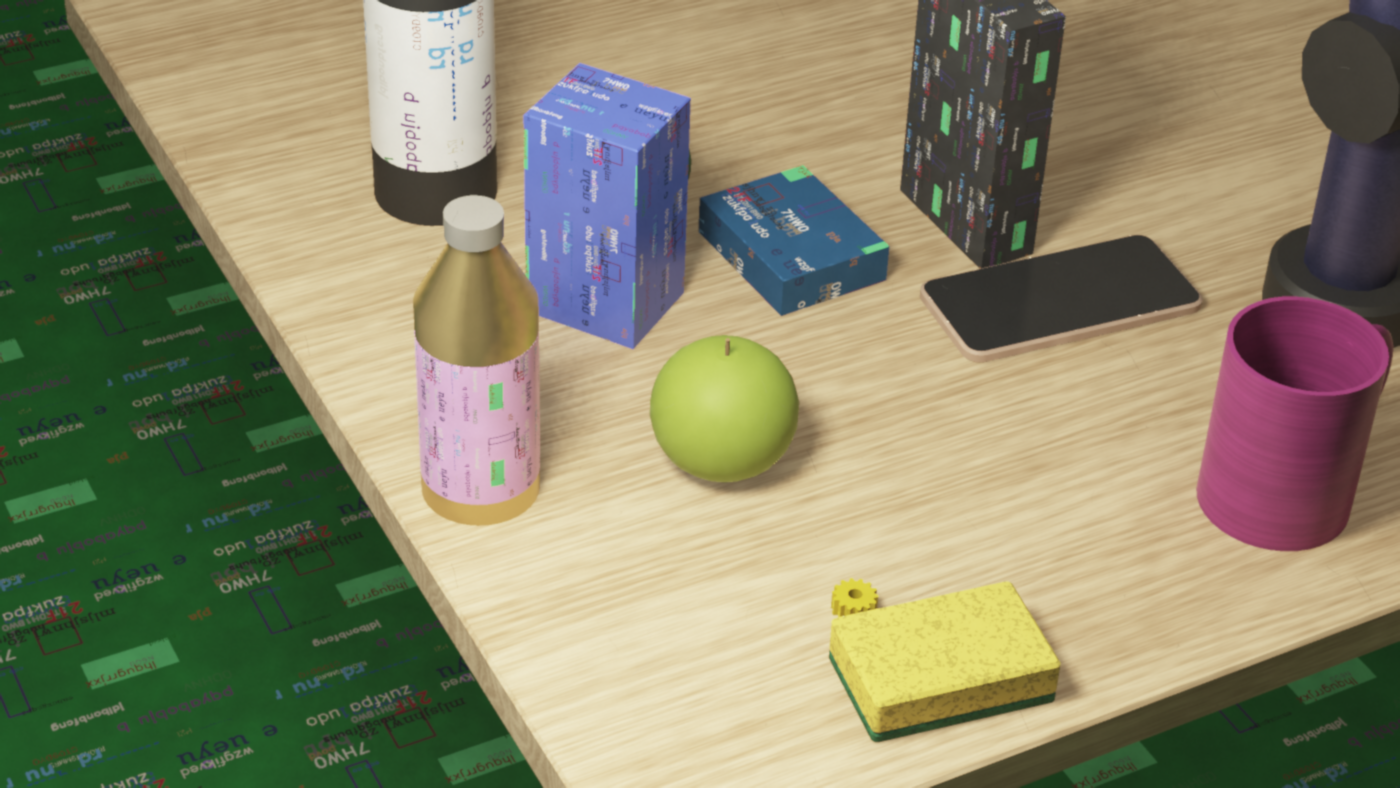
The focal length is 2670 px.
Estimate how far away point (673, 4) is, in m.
1.83
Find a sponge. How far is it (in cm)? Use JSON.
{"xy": [943, 661], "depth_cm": 130.5}
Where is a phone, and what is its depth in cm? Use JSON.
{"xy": [1059, 298], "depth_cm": 157.0}
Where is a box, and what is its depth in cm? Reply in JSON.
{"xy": [606, 203], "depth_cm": 147.7}
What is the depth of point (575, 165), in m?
1.47
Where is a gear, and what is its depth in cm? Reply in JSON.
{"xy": [853, 598], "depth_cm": 137.2}
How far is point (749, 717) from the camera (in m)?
1.31
